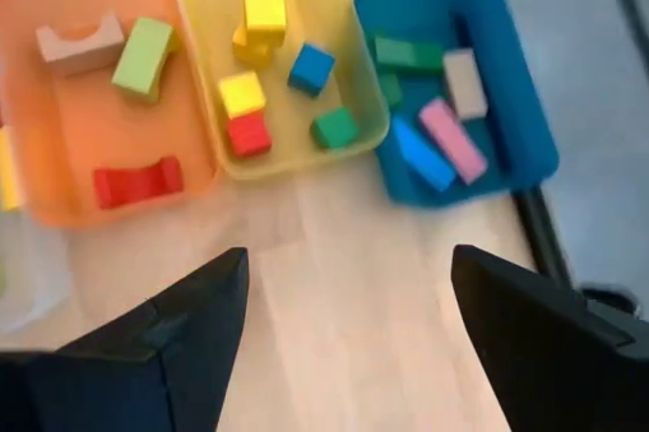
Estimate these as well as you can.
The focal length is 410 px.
Q1. Point to a teal bin, then give the depth in m.
A1. (x=511, y=98), 0.351 m

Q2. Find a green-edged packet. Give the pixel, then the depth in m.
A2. no green-edged packet in this image

Q3. Point to the yellow bin.
A3. (x=272, y=69)

Q4. At which pixel can you see the red arch, and how far away, in m?
A4. (x=138, y=181), 0.328 m

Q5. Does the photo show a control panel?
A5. no

Q6. The orange bin at (x=93, y=114): how far in front of the fingers, along the direction the hand points (m)?
A6. 0.248 m

